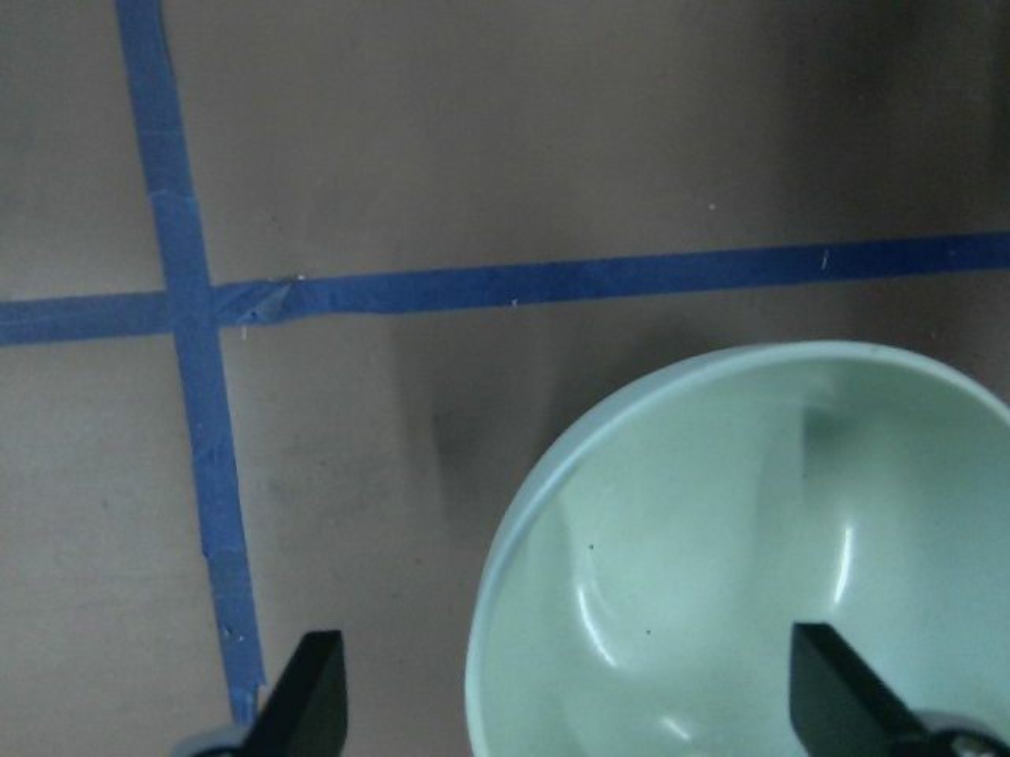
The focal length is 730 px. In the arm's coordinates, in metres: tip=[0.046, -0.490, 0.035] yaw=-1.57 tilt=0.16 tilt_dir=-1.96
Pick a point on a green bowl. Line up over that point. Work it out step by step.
Green bowl: pixel (758, 568)
Going straight down, the gripper lands at: (541, 592)
Error right in the image ≈ 0.064 m
Error up in the image ≈ -0.004 m
Image right, in the arm's axes = (cos(yaw), sin(yaw)) = (cos(-1.57), sin(-1.57)) = (0.001, -1.000)
Image up, in the arm's axes = (-sin(yaw), cos(yaw)) = (1.000, 0.001)
Move = error right · image right + error up · image up = 0.064 · (0.001, -1.000) + (-0.004) · (1.000, 0.001) = (-0.004, -0.064) m
Target = tip + move = (0.046, -0.490) + (-0.004, -0.064) = (0.042, -0.554) m
Distance to move = √((-0.004)² + (-0.064)²) = 0.064 m
Lined up before the move (within 0.02 m)? 0.064 ≥ 0.02, so no
